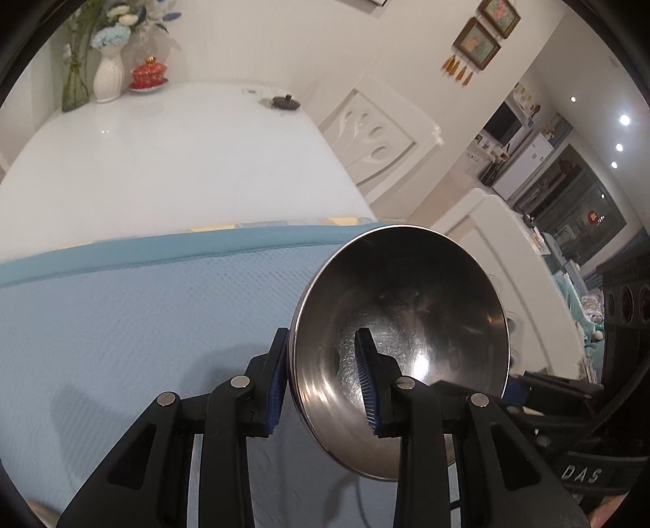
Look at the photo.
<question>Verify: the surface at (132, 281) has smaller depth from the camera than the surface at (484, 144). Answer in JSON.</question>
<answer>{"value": true}</answer>
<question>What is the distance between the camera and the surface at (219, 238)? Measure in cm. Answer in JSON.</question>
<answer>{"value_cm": 25.5}</answer>
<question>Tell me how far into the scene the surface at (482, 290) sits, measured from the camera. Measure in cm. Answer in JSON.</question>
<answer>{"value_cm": 14.0}</answer>
